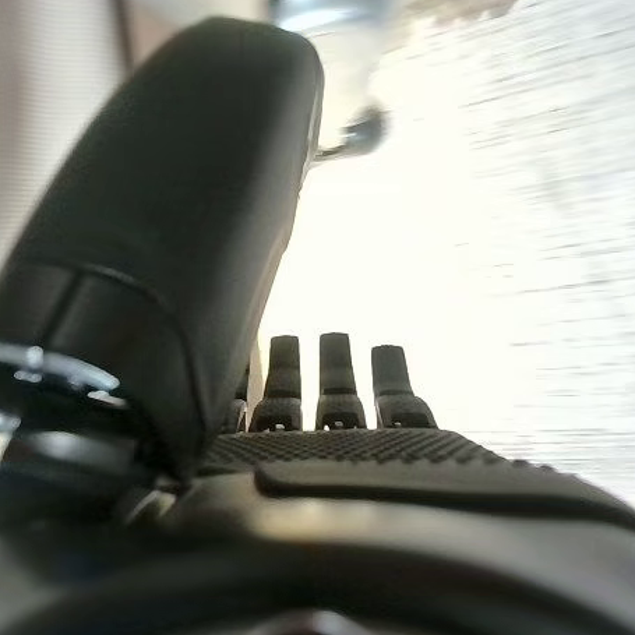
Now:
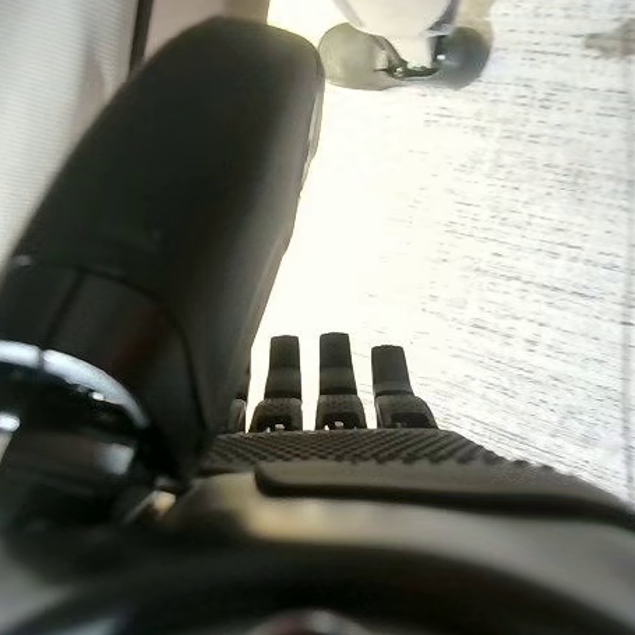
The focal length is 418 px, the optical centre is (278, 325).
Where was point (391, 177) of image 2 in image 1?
[380, 248]
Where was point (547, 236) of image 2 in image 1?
[541, 250]
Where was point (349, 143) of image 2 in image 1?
[330, 232]
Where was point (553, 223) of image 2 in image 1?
[541, 238]
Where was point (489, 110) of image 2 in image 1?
[445, 167]
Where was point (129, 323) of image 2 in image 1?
on the gripper
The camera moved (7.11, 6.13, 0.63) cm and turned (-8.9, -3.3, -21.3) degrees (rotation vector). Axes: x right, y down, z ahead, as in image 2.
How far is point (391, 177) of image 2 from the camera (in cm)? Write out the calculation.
In image 1: (380, 248)
Lens distortion: small
Corrected for the turn = (380, 248) rotated by (8.9, 3.3, 21.3) degrees = (444, 228)
Disparity in x = 444 - 391 = 53 px
Pixels from centre = 444 - 278 = 166 px
Depth = (focal length * move right - pixels from centre * move ahead) / disparity = (418 * 7.11 - 166 * 0.63) / 53 = (2971.98 - 104.58) / 53 = 2867.4 / 53 = 54.1 cm
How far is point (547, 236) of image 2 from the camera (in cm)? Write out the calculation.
In image 1: (541, 250)
Lens distortion: small
Corrected for the turn = (541, 250) rotated by (8.9, 3.3, 21.3) degrees = (604, 292)
Disparity in x = 604 - 547 = 57 px
Pixels from centre = 604 - 278 = 326 px
Depth = (focal length * move right - pixels from centre * move ahead) / disparity = (418 * 7.11 - 326 * 0.63) / 57 = (2971.98 - 205.38) / 57 = 2766.6 / 57 = 48.5 cm
